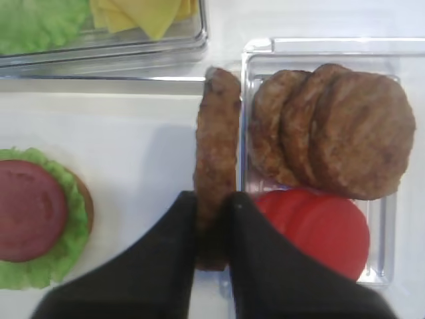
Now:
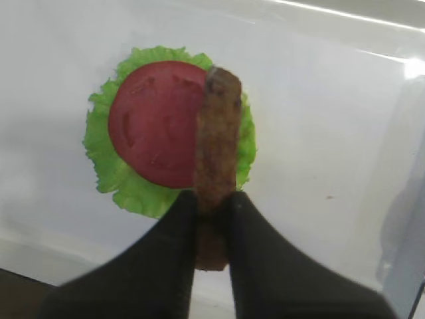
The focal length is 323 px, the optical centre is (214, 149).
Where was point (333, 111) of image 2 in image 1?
[146, 170]
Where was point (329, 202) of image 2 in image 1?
hidden
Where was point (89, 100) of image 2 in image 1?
out of view
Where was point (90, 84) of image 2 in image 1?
out of view
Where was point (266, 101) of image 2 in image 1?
[94, 173]
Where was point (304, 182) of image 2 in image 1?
[139, 230]
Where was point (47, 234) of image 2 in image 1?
out of view
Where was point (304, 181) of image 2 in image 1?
[139, 230]
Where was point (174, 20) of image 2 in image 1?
[9, 126]
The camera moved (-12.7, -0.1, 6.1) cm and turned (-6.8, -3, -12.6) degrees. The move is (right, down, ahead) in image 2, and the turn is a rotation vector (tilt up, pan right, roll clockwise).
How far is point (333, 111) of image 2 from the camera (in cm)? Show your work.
Match in image 1: (146, 170)
Lens distortion: small
Without the rotation = (146, 170) rotated by (6.8, 3, 12.6) degrees = (165, 119)
Parallax in x = 165 - 333 = -168 px
Pixels from centre = 165 - 214 = -49 px
Depth = (focal length * move right - pixels from centre * move ahead) / parallax = (323 * (-12.7) - (-49) * 6.1) / (-168) = (-4102.1 - (-298.9)) / (-168) = -3803.2 / (-168) = 22.6 cm
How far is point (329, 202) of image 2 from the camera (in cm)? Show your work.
Match in image 1: hidden, so can't triangulate
Depth by eye: about 23.5 cm
